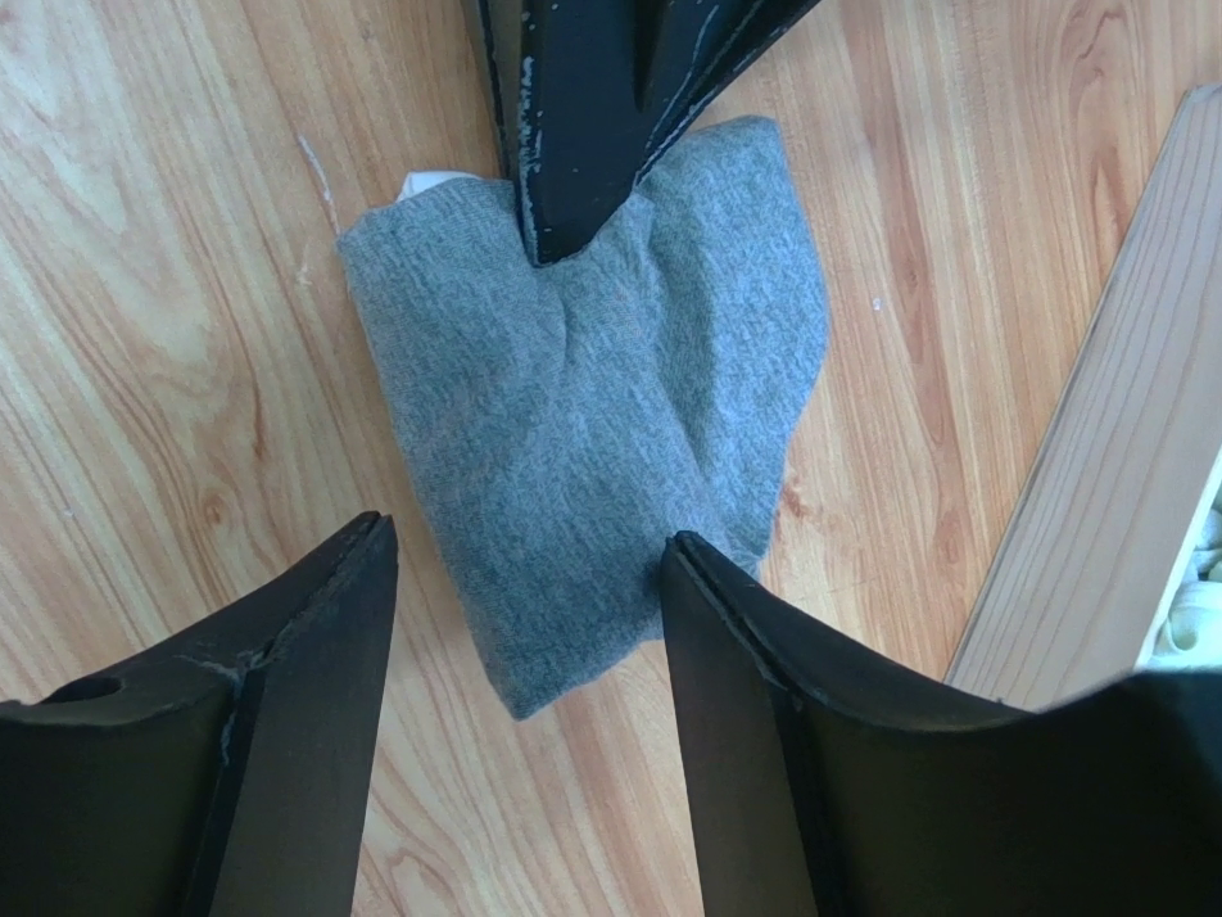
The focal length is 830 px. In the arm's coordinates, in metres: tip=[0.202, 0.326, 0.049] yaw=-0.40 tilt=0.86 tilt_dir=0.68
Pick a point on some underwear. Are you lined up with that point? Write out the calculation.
Underwear: at (591, 428)
Where the gripper would land if lowered vertically: (530, 546)
Error right in the image: about 0.013 m
Error up in the image: about 0.021 m
Image right, in the arm's axes = (cos(yaw), sin(yaw)) = (cos(-0.40), sin(-0.40)) = (0.921, -0.389)
Image up, in the arm's axes = (-sin(yaw), cos(yaw)) = (0.389, 0.921)
Move = error right * image right + error up * image up = 0.013 * (0.921, -0.389) + 0.021 * (0.389, 0.921) = (0.020, 0.014) m
Goal = tip + move = (0.202, 0.326) + (0.020, 0.014) = (0.222, 0.340) m
Distance to move = sqrt(0.020^2 + 0.014^2) = 0.024 m
Lined up (within 0.02 m)? 0.024 >= 0.02, so no
